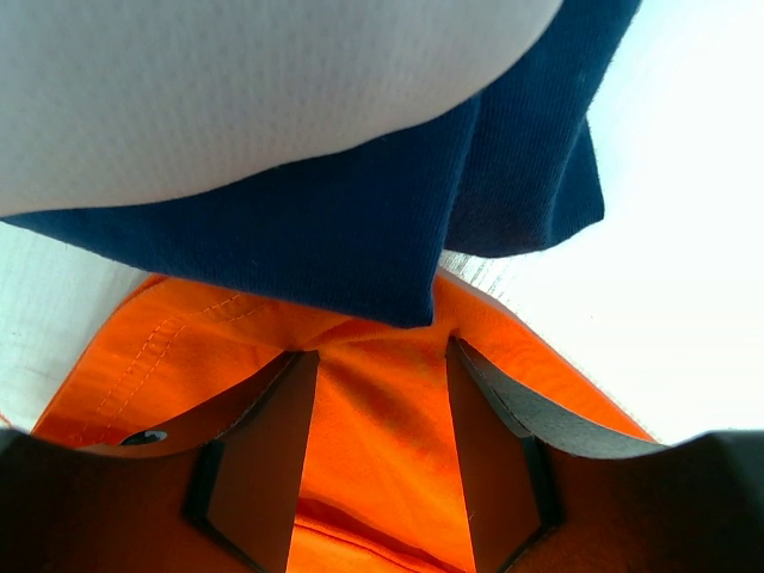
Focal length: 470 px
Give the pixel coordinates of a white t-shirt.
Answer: <239, 84>
